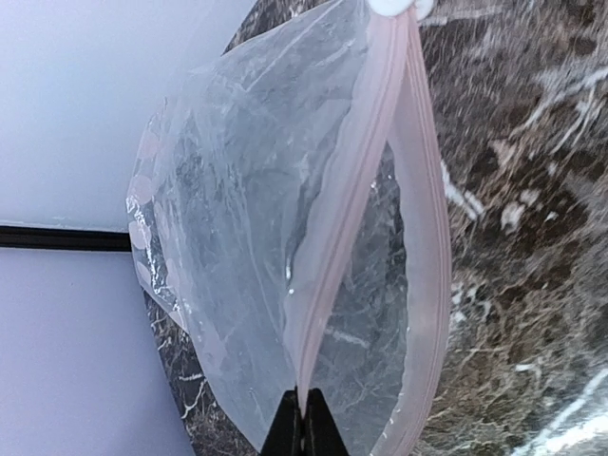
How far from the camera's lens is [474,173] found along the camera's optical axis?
0.165 metres

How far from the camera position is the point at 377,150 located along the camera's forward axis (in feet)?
0.579

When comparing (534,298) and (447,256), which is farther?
(447,256)

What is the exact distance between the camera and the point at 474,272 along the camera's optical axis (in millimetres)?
162

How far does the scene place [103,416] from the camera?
1.257ft

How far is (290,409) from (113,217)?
60.7 cm

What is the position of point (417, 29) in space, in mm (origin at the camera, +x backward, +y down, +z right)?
(-189, -140, 86)

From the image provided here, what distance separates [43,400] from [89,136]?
411 mm

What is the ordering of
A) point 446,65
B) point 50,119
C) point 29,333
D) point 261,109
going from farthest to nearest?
point 29,333, point 50,119, point 261,109, point 446,65

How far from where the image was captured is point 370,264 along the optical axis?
206 millimetres

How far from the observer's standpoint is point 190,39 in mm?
373

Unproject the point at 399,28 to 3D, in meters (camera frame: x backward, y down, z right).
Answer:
(-0.189, -0.139, 0.072)

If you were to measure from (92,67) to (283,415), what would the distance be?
45.8 cm

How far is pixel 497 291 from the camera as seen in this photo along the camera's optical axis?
0.152 m

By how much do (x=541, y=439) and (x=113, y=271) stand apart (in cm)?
67.3

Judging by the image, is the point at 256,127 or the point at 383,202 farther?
the point at 256,127

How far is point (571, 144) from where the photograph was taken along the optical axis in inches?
4.86

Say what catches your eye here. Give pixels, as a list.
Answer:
- clear zip-top bag (247, 218)
